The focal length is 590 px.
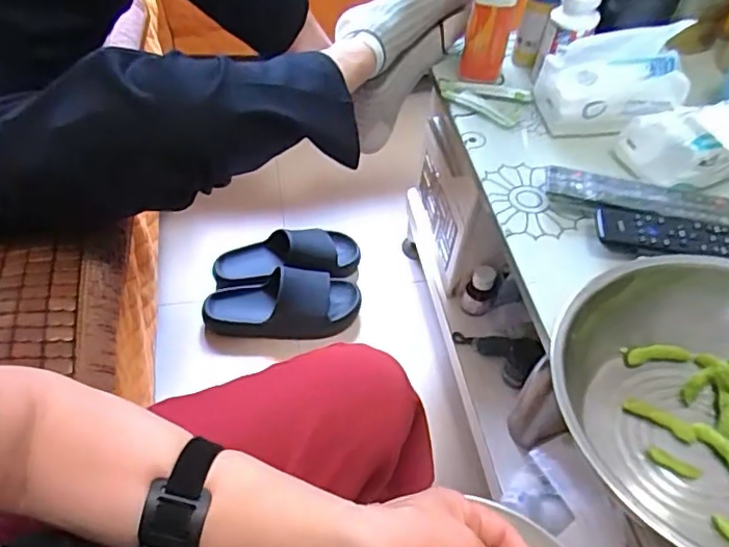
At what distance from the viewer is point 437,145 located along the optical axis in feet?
3.184

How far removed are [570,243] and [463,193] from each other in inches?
9.34

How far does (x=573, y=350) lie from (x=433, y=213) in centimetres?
49.9

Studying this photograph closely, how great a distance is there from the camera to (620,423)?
53.0cm

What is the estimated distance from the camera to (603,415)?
1.754ft

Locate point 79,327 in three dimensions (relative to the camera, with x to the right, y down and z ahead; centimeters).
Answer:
(-29.1, 5.4, 56.4)

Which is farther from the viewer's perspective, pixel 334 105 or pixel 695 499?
pixel 334 105

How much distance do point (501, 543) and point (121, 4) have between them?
2.367 ft

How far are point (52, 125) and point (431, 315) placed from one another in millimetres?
737

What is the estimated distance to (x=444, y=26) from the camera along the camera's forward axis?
85.9 centimetres

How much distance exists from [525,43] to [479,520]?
676 mm

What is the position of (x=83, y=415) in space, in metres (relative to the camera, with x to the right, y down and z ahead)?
(-0.165, 0.083, 0.322)

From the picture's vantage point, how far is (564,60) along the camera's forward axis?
29.67 inches

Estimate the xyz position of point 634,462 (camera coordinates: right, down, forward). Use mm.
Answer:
(219, 157, 514)

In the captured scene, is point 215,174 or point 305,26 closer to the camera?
point 215,174

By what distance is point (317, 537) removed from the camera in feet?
1.064

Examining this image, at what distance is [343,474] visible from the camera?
433 millimetres

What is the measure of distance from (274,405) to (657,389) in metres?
0.341

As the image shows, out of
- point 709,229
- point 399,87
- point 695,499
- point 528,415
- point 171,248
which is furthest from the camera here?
point 171,248

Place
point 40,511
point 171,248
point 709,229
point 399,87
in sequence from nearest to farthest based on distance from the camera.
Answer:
point 40,511
point 709,229
point 399,87
point 171,248

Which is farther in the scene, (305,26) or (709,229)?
(305,26)

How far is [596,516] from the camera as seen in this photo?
61.1cm

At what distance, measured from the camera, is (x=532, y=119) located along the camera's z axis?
802 mm
